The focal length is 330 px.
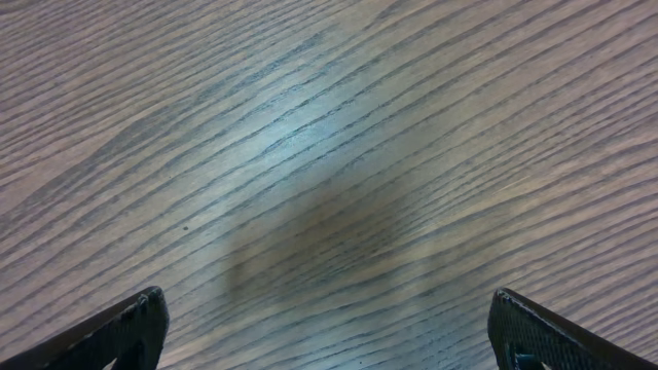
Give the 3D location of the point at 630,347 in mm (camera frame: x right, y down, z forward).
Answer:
(165, 89, 179)

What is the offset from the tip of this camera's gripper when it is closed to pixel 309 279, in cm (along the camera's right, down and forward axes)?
(-0.8, 1.6, 8.4)

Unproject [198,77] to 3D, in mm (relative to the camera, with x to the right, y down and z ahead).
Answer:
(-68, -57, 177)

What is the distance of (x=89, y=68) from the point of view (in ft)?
0.581

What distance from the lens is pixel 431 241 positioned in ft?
0.586

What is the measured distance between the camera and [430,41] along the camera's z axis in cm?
17.7

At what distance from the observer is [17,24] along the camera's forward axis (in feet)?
0.579

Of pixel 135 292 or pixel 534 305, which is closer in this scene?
pixel 534 305

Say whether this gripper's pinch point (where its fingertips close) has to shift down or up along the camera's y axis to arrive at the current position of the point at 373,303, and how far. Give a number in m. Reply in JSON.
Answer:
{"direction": "down", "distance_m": 0.030}

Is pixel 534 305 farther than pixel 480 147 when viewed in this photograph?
No

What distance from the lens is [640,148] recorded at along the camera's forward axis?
17.8cm

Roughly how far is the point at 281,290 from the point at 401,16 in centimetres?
16.0

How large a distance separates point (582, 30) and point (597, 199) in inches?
3.60

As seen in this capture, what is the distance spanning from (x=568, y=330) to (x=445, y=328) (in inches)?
4.83

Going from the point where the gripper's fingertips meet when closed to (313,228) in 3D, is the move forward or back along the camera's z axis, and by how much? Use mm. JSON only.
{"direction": "forward", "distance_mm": 84}

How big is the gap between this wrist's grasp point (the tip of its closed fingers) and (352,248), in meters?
0.085

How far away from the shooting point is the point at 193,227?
17.9cm

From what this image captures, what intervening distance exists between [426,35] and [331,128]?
7.1cm

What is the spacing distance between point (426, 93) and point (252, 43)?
0.316ft

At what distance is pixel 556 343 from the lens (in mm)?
68

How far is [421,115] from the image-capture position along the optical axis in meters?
0.177

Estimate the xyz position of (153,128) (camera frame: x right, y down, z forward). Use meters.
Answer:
(-0.092, -0.029, 0.178)

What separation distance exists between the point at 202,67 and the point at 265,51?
3.5 cm

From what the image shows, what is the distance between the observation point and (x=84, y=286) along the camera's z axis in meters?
0.179
